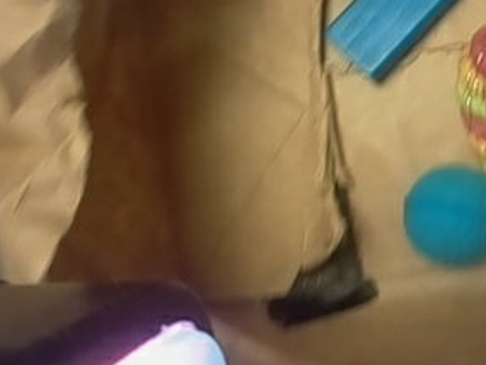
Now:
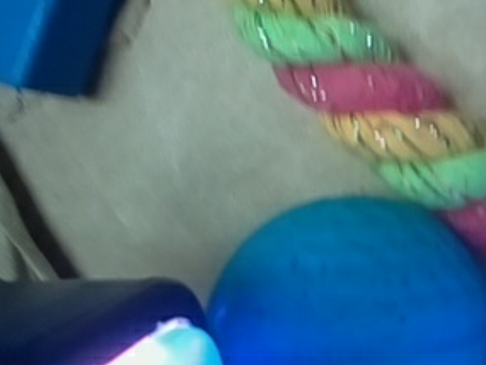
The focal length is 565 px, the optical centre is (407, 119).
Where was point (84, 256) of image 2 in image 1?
[347, 144]
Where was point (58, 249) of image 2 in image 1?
[336, 135]
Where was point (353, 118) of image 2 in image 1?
[484, 142]
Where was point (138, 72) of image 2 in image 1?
[401, 82]
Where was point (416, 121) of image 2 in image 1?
out of view
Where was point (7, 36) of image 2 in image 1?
[371, 54]
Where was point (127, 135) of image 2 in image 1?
[386, 104]
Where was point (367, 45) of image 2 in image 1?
out of view
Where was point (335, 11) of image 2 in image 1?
out of view
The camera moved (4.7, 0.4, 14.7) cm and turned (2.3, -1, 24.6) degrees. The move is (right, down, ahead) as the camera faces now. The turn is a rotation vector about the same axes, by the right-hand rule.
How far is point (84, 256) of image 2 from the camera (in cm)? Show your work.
Same point in image 1: (347, 144)
Lens distortion: too large to triangulate
Depth by eye ≈ 10.3 cm
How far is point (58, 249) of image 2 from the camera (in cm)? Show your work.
Same point in image 1: (336, 135)
Lens distortion: too large to triangulate
Depth by eye ≈ 10.4 cm
